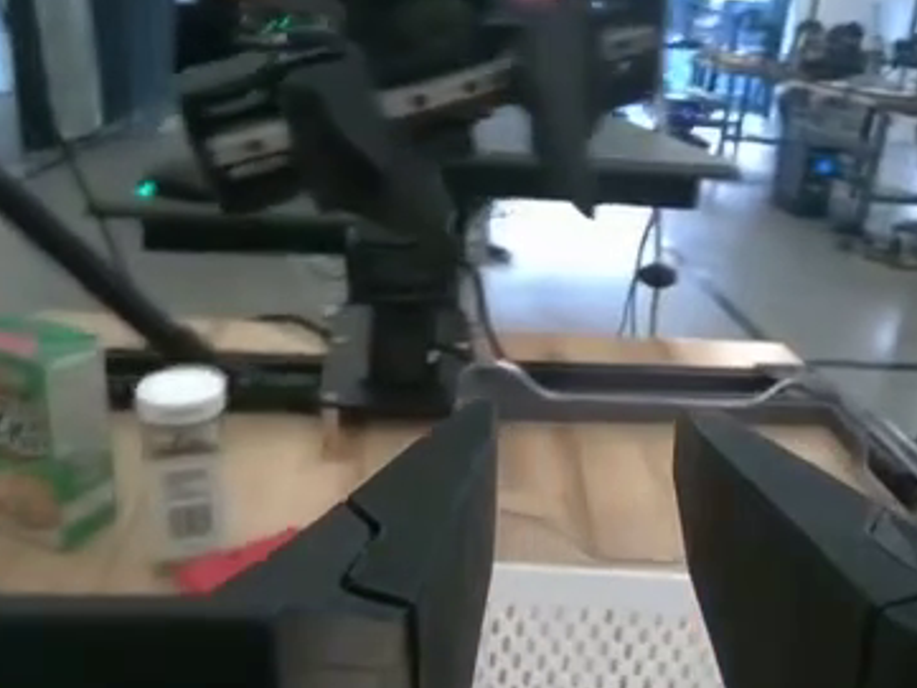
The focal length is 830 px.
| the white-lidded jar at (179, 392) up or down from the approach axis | down |
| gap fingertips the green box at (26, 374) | 42.4 cm |
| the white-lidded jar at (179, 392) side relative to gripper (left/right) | left |
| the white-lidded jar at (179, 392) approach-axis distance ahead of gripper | 29.3 cm |
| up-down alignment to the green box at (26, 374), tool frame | down: 13.7 cm |
